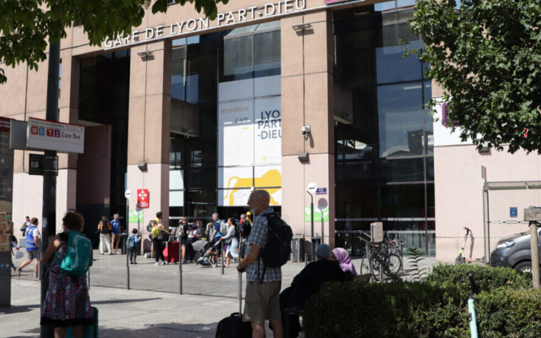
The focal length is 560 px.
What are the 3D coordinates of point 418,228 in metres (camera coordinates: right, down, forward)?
(5.89, 2.38, 22.56)

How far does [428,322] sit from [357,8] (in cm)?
2073

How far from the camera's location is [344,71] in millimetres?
24557

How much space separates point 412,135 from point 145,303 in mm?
15247

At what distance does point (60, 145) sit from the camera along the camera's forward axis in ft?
24.7

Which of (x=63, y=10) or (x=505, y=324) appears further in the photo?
(x=63, y=10)

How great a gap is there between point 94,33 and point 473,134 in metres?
5.11

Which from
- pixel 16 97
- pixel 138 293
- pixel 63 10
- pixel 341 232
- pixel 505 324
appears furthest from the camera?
pixel 16 97

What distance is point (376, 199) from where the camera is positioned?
23.6m

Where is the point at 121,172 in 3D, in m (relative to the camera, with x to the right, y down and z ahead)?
(-8.26, 0.22, 30.77)

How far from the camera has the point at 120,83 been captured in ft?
100

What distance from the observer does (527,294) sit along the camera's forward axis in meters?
5.30

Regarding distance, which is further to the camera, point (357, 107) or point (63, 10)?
point (357, 107)

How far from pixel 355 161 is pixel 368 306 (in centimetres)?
1909

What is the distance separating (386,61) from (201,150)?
983cm

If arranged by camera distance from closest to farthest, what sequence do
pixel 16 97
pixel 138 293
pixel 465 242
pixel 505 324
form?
pixel 505 324, pixel 138 293, pixel 465 242, pixel 16 97

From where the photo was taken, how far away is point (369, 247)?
1447 cm

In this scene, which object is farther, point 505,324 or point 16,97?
point 16,97

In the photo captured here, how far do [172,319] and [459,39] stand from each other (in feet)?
19.7

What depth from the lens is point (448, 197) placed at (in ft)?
63.9

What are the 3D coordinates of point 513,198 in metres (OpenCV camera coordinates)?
(6.66, 0.81, 15.58)

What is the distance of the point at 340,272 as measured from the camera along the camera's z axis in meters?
7.40

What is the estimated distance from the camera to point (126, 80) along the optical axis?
30.5 meters
